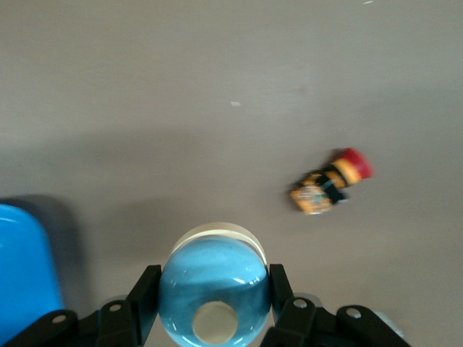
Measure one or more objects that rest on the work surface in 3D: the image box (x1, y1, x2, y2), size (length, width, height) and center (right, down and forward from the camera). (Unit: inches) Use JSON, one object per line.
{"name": "orange toy figure", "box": [291, 148, 373, 215], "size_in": [3.1, 1.4, 1.2], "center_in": [3.9, 0.4, 11.3]}

